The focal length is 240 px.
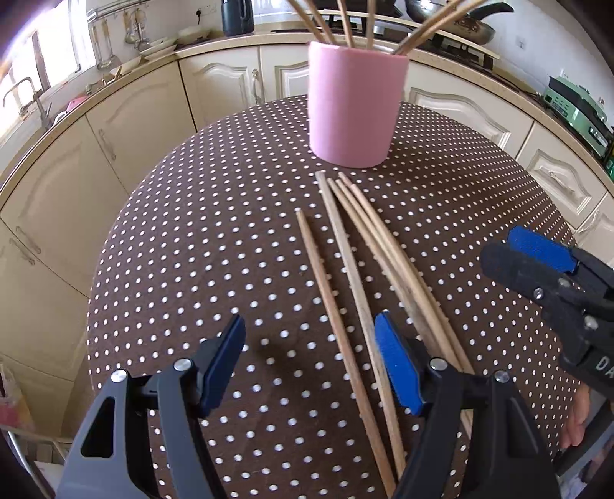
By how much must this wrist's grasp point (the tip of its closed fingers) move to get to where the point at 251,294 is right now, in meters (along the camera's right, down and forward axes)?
(-0.033, -0.013, 0.002)

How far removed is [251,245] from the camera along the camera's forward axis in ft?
0.496

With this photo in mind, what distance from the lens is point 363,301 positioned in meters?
0.126

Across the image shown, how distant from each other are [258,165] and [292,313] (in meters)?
0.137

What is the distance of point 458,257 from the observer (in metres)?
0.146

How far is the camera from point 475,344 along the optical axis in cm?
11.3

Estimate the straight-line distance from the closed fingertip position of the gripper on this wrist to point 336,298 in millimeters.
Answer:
20

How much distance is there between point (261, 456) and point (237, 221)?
150 mm

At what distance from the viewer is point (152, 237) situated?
15.6cm

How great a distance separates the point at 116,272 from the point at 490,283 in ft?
0.925

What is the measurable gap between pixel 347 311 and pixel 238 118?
0.870 feet

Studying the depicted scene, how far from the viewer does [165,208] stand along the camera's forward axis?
0.564ft

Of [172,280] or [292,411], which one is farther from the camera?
[172,280]

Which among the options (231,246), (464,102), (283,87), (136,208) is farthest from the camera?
(283,87)

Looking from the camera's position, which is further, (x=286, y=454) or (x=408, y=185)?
(x=408, y=185)

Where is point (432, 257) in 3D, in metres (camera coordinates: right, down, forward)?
(0.084, 0.000, 0.146)

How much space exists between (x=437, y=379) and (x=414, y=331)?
0.057 meters

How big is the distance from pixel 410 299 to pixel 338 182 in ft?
0.342

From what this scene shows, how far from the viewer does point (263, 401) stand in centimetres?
10.2

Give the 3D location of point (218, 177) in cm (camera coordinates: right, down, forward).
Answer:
(-8.0, -7.0, 19.0)

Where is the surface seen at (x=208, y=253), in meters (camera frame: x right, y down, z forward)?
(-0.067, -0.003, 0.149)

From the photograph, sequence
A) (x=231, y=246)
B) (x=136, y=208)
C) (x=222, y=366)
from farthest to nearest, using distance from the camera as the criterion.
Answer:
(x=136, y=208), (x=231, y=246), (x=222, y=366)

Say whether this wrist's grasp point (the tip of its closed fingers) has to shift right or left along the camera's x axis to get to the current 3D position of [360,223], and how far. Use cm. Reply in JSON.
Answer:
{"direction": "right", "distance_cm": 3.5}

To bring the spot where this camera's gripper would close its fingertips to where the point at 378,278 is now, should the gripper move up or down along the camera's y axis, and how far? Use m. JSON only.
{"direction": "up", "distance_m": 0.022}

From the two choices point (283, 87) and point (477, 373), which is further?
point (283, 87)

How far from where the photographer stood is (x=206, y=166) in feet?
0.655

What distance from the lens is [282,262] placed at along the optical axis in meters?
0.145
